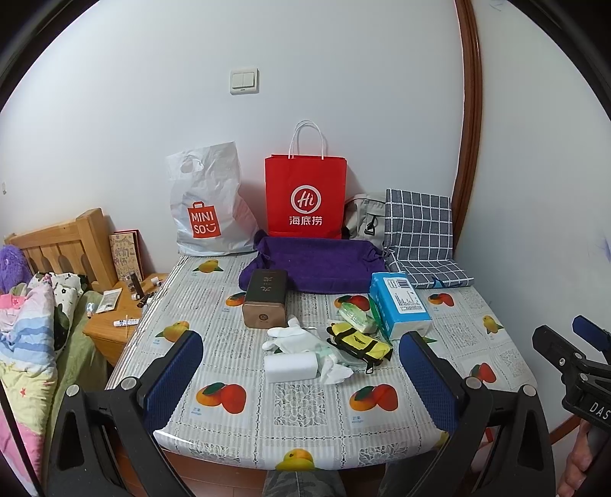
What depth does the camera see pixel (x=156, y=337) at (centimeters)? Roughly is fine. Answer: 40 centimeters
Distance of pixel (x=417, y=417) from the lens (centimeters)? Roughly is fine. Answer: 29 centimeters
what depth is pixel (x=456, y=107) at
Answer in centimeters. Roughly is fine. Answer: 58 centimeters
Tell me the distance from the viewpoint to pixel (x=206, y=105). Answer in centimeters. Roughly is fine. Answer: 57 centimeters
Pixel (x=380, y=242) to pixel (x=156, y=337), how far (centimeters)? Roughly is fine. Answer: 66 centimeters
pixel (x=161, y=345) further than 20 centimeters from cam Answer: Yes
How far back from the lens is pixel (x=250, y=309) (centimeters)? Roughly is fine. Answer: 43 centimeters
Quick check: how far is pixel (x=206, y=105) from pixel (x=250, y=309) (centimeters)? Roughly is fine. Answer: 64 centimeters
